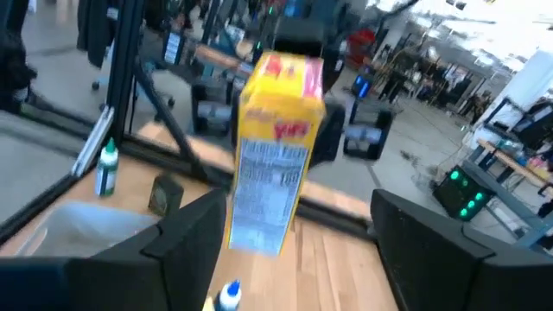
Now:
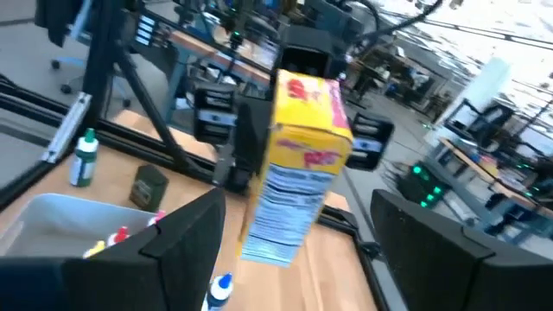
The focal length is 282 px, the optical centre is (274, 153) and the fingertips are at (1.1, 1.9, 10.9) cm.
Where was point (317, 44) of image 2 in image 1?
[309, 34]
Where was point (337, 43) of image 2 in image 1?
[330, 32]
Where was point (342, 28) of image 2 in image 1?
[336, 17]
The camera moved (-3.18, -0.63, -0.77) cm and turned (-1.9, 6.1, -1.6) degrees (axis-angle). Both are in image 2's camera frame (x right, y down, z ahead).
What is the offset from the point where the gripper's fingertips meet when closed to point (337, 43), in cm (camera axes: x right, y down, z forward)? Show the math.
Same point in image 1: (330, 32)
Lens distortion: small
Without the rotation = (330, 32) rotated by (1.9, -6.1, 1.6) degrees = (303, 24)
Shift in x = 303 − 337 = -34 px
Pixels from centre = 303 − 274 = 29 px
Depth = (focal length × move right − pixels from centre × move ahead) ÷ shift = (282 × (-3.18) − 29 × (-0.77)) ÷ (-34) = (-896.76 − (-22.33)) ÷ (-34) = -874.43 ÷ (-34) = 25.7 cm
Right of the camera = (x − centre x) × depth ÷ focal length = (337 − 274) × 25.7 ÷ 282 = 5.7 cm
Down from the camera = (y − centre y) × depth ÷ focal length = (43 − 153) × 25.7 ÷ 282 = -10.0 cm
Offset = (right, down, depth) − fingertips = (5.7, -10.0, 25.7) − (1.1, 1.9, 10.9) = (4.6, -11.9, 14.8) cm
Would closing now pinch that exact spot? no
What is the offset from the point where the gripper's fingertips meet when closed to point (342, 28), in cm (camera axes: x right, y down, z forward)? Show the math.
Same point in image 1: (336, 17)
Lens distortion: small
Without the rotation = (336, 17) rotated by (1.9, -6.1, 1.6) degrees = (310, 9)
Shift in x = 310 − 342 = -32 px
Pixels from centre = 310 − 274 = 36 px
Depth = (focal length × move right − pixels from centre × move ahead) ÷ shift = (282 × (-3.18) − 36 × (-0.77)) ÷ (-32) = (-896.76 − (-27.72)) ÷ (-32) = -869.04 ÷ (-32) = 27.2 cm
Right of the camera = (x − centre x) × depth ÷ focal length = (342 − 274) × 27.2 ÷ 282 = 6.6 cm
Down from the camera = (y − centre y) × depth ÷ focal length = (28 − 153) × 27.2 ÷ 282 = -12.1 cm
Offset = (right, down, depth) − fingertips = (6.6, -12.1, 27.2) − (1.1, 1.9, 10.9) = (5.5, -14.0, 16.3) cm
Would closing now pinch that exact spot? no
